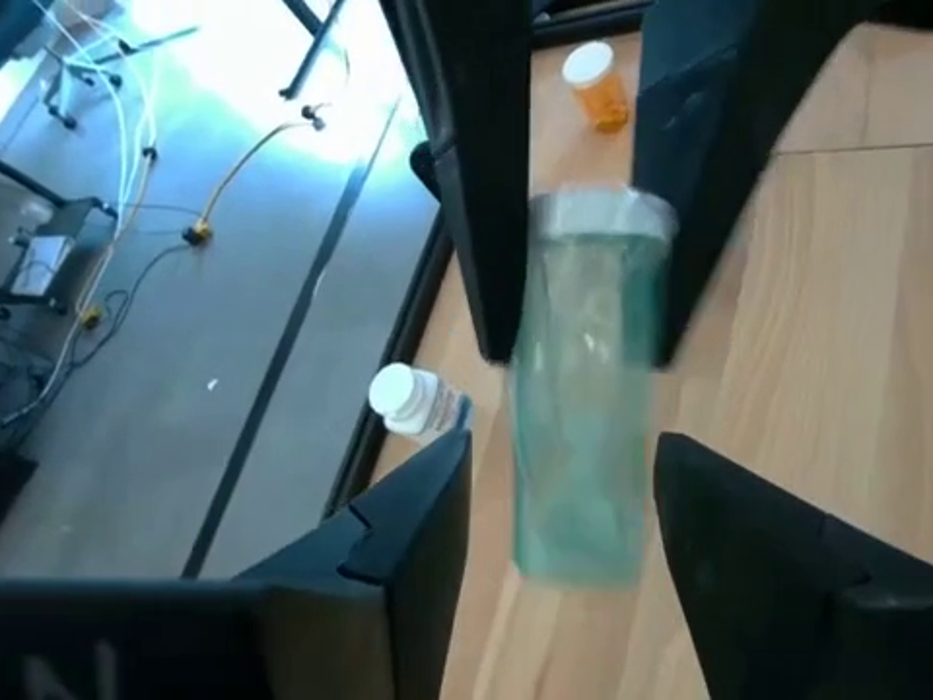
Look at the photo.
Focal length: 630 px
1. If a flashlight at the white bottle at (x=416, y=405) were aimed straight at the teal bottle at (x=586, y=407), which way across the photo would its beam point, right or left?
Right.
2. If this picture were rotated 180 degrees, would the teal bottle at (x=586, y=407) end up to the left or right of the white bottle at (x=416, y=405)?
Left.
3. At a constant speed, which of the white bottle at (x=416, y=405) or the teal bottle at (x=586, y=407) would the camera reach sooner if heading straight for it?
The teal bottle.
